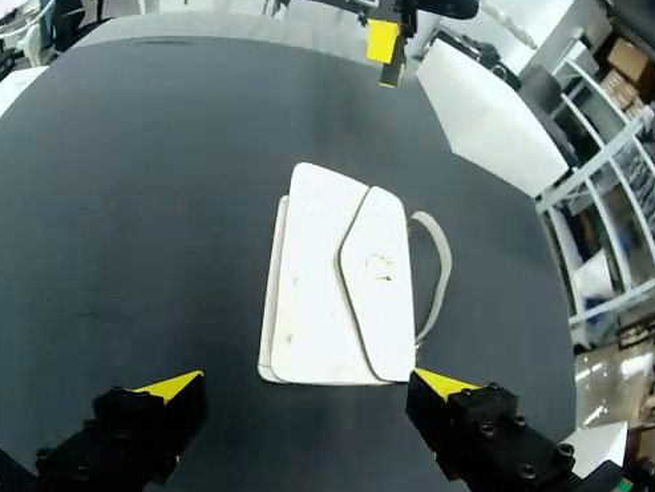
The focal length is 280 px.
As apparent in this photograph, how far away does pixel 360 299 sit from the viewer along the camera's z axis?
0.225 metres

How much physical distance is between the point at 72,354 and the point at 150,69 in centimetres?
49.8

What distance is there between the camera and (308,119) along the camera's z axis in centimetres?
41.0

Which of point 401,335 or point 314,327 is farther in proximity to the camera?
point 401,335

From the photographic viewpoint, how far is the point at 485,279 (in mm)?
380

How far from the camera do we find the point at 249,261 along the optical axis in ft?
0.887

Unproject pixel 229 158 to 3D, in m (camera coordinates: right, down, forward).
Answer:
(-0.120, -0.110, 0.324)

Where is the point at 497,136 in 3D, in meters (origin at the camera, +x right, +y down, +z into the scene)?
(0.347, -0.228, 0.467)

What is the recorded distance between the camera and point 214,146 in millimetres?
326

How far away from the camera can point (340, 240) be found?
9.73 inches

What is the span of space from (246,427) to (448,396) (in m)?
0.193

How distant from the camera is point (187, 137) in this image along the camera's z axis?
0.321 meters

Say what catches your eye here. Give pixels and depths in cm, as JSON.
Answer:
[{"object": "bag", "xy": [340, 294], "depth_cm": 22.3}]

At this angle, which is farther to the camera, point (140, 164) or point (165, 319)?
point (140, 164)

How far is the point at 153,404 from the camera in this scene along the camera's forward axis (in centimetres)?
6.4

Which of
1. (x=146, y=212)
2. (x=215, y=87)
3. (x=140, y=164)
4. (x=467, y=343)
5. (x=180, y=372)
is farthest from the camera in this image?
(x=215, y=87)

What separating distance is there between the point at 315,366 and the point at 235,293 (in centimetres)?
10.8

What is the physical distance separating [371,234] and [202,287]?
6.49 inches
